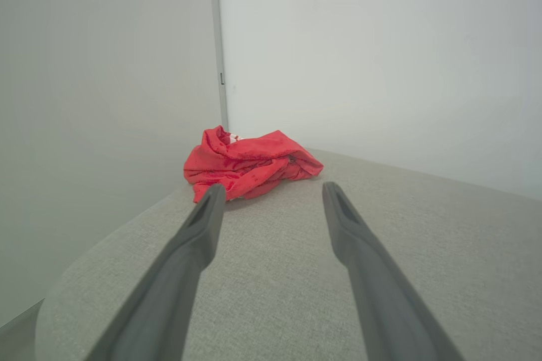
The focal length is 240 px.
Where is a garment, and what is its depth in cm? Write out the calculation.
Position in the image: (247, 164)
Edges: (184, 165), (312, 157)
Apparent span = sqrt((312 - 184)^2 + (165 - 157)^2) = 128 px
Real span: about 21.3 cm
Distance = focal length * real span / apparent span = 240 * 21.3 / 128 = 39.9 cm
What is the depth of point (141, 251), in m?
0.29
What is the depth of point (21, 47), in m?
0.38
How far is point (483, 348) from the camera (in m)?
0.19
